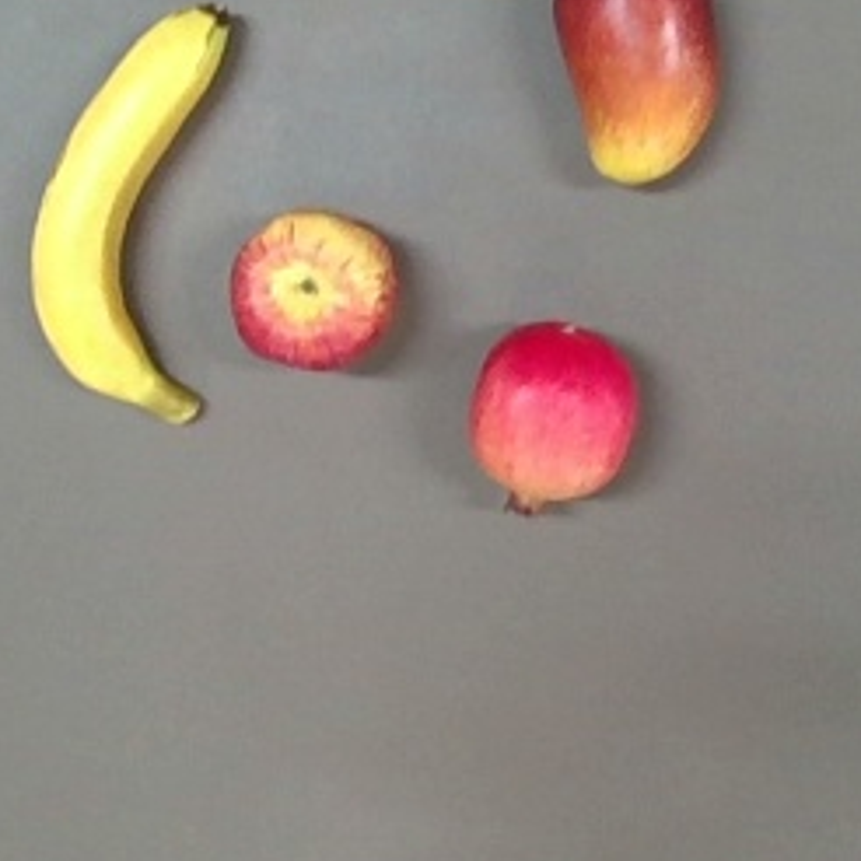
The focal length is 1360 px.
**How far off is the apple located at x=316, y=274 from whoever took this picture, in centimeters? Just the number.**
58.5

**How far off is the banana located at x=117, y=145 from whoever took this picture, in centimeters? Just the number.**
61.1

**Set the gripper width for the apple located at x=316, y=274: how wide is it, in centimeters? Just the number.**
7.2

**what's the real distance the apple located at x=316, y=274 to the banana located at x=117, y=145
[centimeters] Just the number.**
11.5

